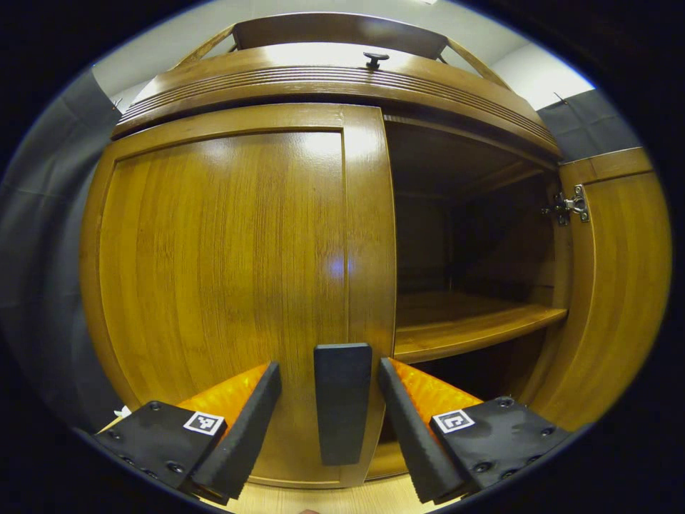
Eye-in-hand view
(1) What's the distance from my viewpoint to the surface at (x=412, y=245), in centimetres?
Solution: Roughly 51.5 cm
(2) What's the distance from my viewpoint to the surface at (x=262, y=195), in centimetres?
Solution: Roughly 13.8 cm
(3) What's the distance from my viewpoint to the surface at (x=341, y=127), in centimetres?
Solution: Roughly 14.5 cm
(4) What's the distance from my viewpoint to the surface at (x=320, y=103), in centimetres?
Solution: Roughly 14.4 cm
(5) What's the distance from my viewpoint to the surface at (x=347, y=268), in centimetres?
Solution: Roughly 14.4 cm
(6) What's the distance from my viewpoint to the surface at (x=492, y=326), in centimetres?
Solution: Roughly 19.9 cm
